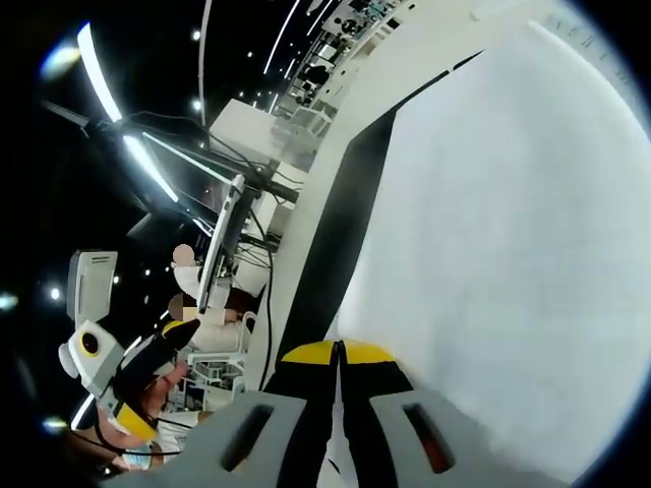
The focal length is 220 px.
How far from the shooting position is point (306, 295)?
20.1 centimetres

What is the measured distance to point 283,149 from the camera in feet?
12.260

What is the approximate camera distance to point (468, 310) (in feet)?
0.203

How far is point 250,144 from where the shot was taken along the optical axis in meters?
3.582

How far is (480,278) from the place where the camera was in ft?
0.204

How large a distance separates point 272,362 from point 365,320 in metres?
0.169

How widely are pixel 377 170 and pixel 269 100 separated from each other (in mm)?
5092

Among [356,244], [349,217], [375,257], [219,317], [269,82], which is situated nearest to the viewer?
[375,257]

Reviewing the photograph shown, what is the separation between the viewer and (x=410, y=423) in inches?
1.72

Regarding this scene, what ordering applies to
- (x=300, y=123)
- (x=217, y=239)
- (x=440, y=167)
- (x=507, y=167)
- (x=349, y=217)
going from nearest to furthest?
(x=507, y=167)
(x=440, y=167)
(x=349, y=217)
(x=217, y=239)
(x=300, y=123)

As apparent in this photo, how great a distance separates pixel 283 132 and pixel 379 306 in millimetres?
3881

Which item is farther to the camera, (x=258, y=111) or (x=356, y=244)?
(x=258, y=111)

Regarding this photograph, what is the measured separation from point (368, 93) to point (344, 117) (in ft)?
0.303

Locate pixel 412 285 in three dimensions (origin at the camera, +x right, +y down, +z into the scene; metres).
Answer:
(0.036, 0.017, 0.092)

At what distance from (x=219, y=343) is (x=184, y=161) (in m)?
1.235

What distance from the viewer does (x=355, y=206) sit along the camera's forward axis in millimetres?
182

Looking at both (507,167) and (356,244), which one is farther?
(356,244)

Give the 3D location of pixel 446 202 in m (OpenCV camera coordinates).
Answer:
(0.053, -0.022, 0.091)

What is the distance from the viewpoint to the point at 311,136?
10.051ft

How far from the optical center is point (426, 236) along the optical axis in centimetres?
9.5

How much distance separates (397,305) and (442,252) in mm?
33

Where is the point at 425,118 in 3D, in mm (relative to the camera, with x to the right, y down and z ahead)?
(69, -97, 129)

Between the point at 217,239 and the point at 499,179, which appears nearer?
the point at 499,179
